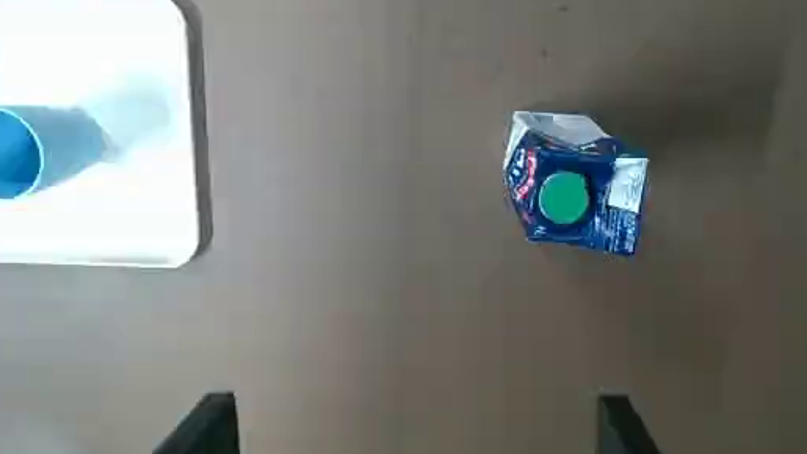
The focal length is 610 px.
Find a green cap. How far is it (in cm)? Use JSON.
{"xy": [566, 190], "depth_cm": 39.6}
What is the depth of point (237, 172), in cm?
59.2
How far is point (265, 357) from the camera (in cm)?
63.0
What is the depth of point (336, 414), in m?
0.642
